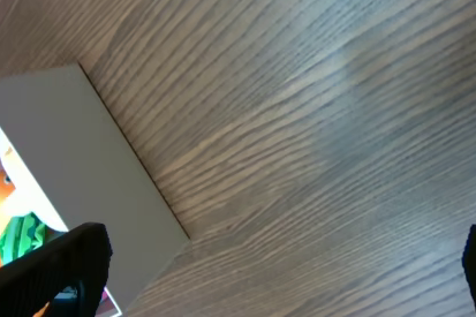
fingertip distance (the box @ [83, 178]) = 23.8 cm.
